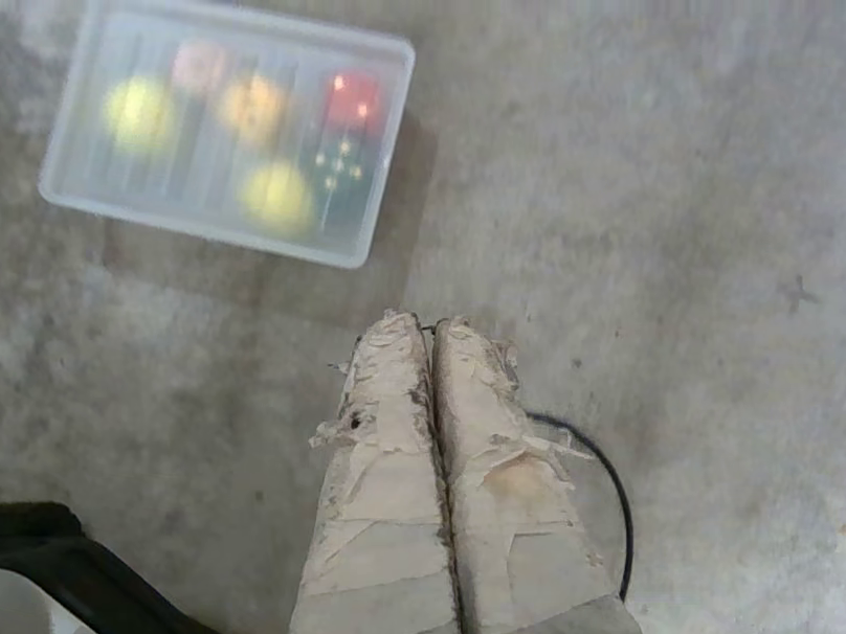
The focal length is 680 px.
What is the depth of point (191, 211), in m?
0.54
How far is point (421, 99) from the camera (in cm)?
58.4
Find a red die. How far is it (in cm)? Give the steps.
Position in the image: (354, 113)
Opposite edges: (353, 130), (359, 72)
Apparent size = √((359 − 353)² + (130 − 72)²) = 58 px
True size ≈ 4.6 cm
Depth = focal length × true size / apparent size = 680 × 4.6 / 58 = 53.9 cm
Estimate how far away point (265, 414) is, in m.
0.59
